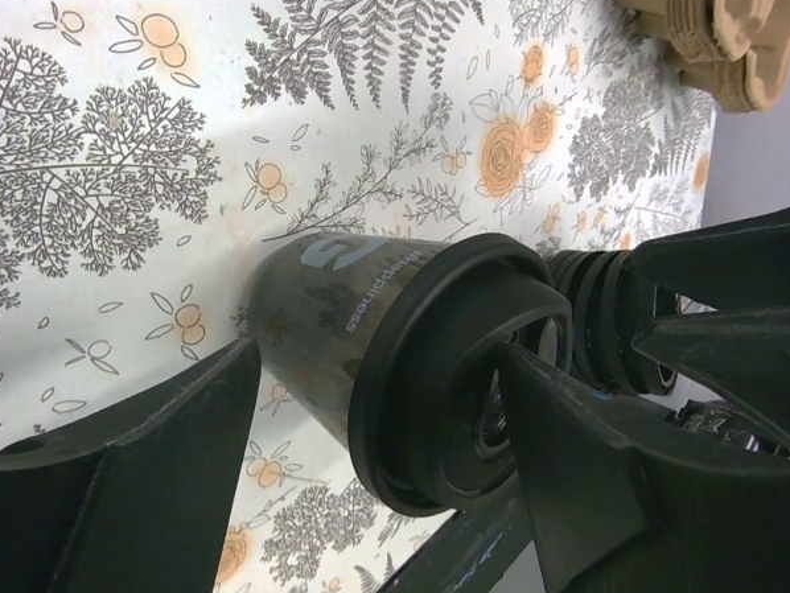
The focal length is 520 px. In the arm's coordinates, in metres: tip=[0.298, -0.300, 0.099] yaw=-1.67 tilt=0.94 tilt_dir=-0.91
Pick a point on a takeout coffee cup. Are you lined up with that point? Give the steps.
Takeout coffee cup: at (382, 332)
Going straight down, the gripper lands at: (377, 353)
Error right in the image ≈ -0.007 m
Error up in the image ≈ 0.011 m
Image right, in the arm's axes = (cos(yaw), sin(yaw)) = (cos(-1.67), sin(-1.67)) = (-0.099, -0.995)
Image up, in the arm's axes = (-sin(yaw), cos(yaw)) = (0.995, -0.099)
Move = error right × image right + error up × image up = -0.007 × (-0.099, -0.995) + 0.011 × (0.995, -0.099) = (0.012, 0.006) m
Goal = tip + move = (0.298, -0.300) + (0.012, 0.006) = (0.310, -0.294) m
Length of the move = √(0.012² + 0.006²) = 0.013 m
Lined up (within 0.02 m)? 0.013 < 0.02, so yes
